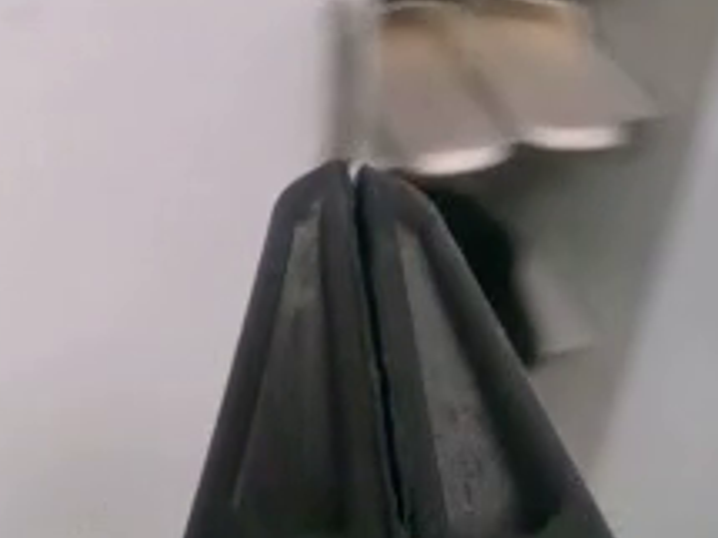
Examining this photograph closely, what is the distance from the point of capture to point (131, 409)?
2.163 feet

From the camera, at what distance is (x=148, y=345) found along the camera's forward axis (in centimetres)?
62.7

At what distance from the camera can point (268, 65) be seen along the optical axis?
535 mm

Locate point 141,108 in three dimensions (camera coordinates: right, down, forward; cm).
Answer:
(-10.7, -7.8, 52.1)

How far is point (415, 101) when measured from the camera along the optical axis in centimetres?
67.5

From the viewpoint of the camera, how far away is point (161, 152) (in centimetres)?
54.3

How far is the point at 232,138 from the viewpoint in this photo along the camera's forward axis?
21.81 inches

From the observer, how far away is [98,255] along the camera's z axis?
0.570m

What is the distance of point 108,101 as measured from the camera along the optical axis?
0.511 metres

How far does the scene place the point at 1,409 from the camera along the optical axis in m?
0.616

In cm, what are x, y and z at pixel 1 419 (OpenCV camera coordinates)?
(-21.0, 8.8, 62.0)
